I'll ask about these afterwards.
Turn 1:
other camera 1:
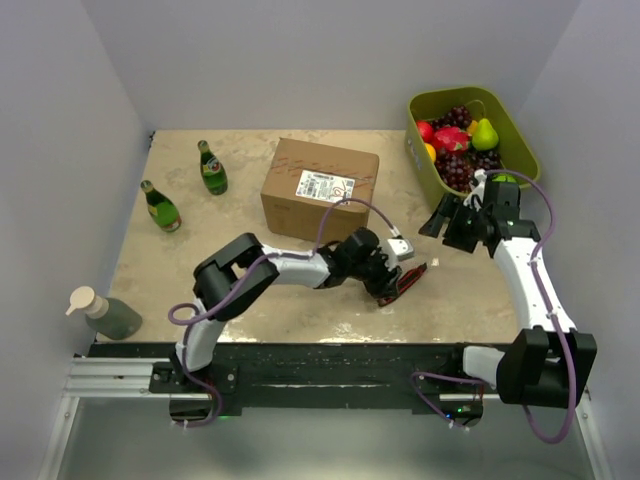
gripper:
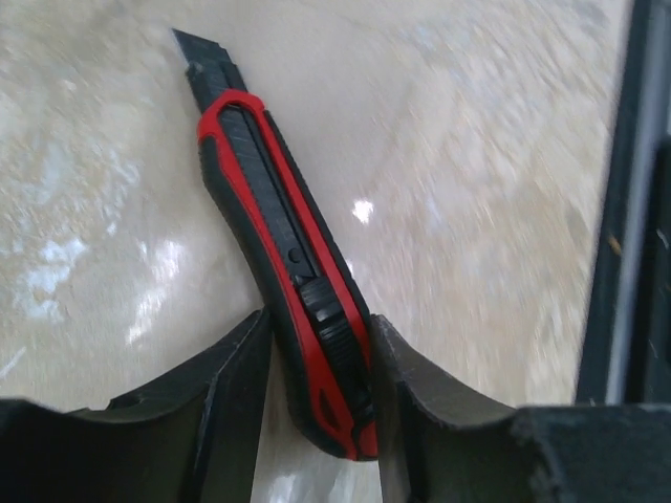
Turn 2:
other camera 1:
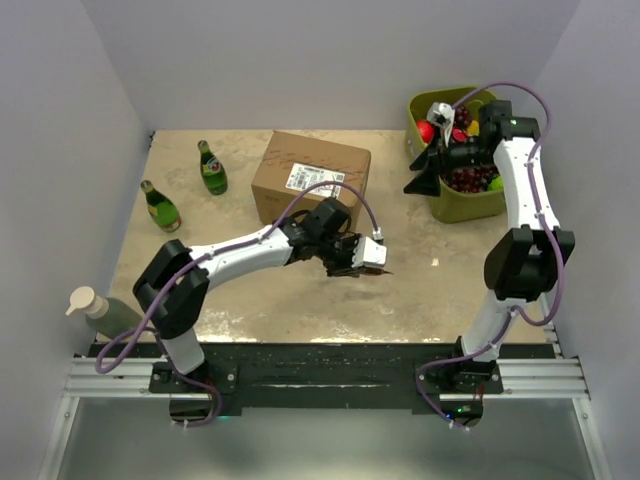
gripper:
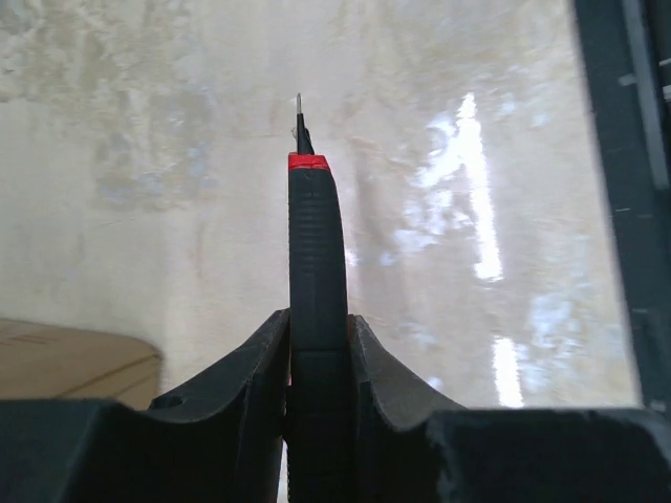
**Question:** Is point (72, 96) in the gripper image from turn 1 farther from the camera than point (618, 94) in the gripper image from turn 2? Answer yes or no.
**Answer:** no

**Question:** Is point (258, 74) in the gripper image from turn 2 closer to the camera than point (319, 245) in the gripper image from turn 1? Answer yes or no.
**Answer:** no

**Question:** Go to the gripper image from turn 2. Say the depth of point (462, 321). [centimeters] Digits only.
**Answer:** 23.2

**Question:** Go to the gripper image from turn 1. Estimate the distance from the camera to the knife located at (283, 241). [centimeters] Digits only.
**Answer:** 13.7

